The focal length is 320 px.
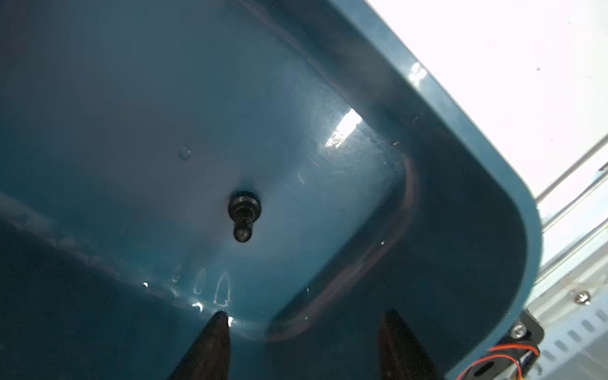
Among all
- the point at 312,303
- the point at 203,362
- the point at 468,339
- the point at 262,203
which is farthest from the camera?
the point at 312,303

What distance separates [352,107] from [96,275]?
143 mm

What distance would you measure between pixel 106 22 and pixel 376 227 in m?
0.148

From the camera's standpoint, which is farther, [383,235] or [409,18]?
[383,235]

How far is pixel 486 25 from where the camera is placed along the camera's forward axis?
13.4 centimetres

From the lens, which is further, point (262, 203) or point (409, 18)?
point (262, 203)

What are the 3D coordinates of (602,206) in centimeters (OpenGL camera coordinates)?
(17.3, -0.8, -18.8)

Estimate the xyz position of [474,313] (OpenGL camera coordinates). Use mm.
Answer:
(63, -42, -124)

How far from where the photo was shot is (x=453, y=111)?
80 mm

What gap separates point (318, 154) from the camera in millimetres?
148

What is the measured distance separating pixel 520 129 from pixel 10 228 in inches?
9.62

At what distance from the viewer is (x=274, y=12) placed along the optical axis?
116 mm

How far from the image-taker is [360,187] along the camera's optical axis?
160 mm

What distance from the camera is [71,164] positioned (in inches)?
5.40

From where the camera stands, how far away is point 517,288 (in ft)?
0.370

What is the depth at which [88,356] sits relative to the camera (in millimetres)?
138

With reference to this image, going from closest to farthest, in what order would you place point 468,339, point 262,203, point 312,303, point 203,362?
point 203,362 < point 468,339 < point 262,203 < point 312,303

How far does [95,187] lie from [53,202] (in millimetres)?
20

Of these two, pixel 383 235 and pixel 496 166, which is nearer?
pixel 496 166

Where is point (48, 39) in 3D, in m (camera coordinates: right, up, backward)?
(-0.097, 0.054, -0.114)

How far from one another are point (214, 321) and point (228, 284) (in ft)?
0.294

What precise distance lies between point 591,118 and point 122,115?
0.745 ft

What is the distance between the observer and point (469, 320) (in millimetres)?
125
